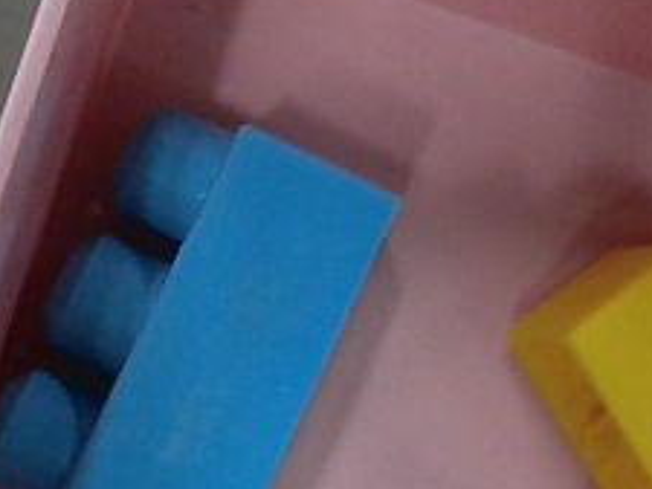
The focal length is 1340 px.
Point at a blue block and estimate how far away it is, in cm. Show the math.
Pixel: (239, 328)
Edge pixels: (69, 298), (306, 406)
Span in the image = √((306 − 69)² + (406 − 298)²) = 260 px
True span ≈ 5.8 cm
Depth = focal length × true span ÷ span in the image = 1340 × 5.8 ÷ 260 = 29.9 cm
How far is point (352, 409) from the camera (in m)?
0.333
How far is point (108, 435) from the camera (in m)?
0.283
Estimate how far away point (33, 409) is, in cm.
28.6
